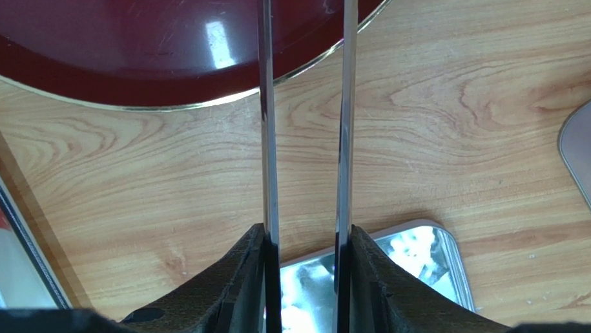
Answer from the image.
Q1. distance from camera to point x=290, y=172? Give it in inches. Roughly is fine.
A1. 10 in.

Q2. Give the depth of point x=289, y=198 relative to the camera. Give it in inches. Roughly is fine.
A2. 10 in.

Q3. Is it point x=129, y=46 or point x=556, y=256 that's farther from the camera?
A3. Point x=556, y=256.

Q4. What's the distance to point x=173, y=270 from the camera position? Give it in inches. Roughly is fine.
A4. 11 in.

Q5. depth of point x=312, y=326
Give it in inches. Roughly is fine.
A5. 12 in.

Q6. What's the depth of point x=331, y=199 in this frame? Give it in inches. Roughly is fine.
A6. 10 in.

